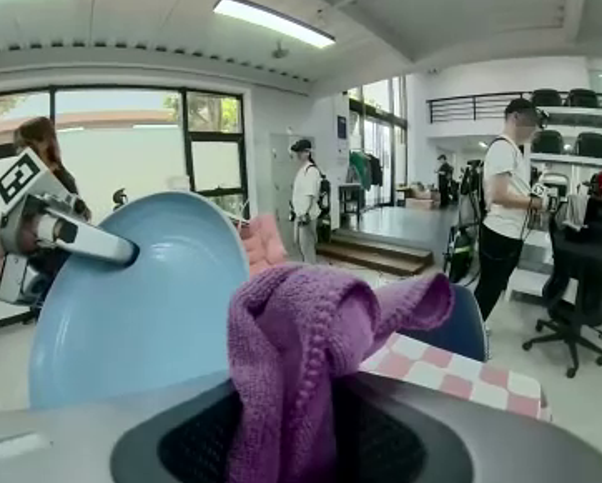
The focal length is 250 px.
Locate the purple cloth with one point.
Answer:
(290, 377)

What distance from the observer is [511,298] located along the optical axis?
7.120 ft

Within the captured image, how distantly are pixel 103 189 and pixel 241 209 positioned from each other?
213.7 cm

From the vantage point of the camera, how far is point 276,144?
3.478 m

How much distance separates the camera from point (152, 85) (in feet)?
9.442

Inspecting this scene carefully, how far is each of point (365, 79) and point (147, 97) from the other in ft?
10.553

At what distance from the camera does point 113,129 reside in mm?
2686

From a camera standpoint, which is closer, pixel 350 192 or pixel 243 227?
pixel 243 227

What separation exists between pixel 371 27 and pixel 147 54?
2667mm

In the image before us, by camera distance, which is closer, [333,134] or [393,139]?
[333,134]

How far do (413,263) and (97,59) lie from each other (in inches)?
180.40

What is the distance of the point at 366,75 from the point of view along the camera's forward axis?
11.328 feet

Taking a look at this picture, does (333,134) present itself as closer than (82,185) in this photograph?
No

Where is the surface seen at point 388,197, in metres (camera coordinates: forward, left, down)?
(6.723, -2.412, -1.226)

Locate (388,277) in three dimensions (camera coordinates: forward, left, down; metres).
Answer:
(2.991, -1.076, 0.437)

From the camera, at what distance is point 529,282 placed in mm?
2033

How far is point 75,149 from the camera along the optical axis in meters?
2.389

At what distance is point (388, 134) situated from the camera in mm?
6319
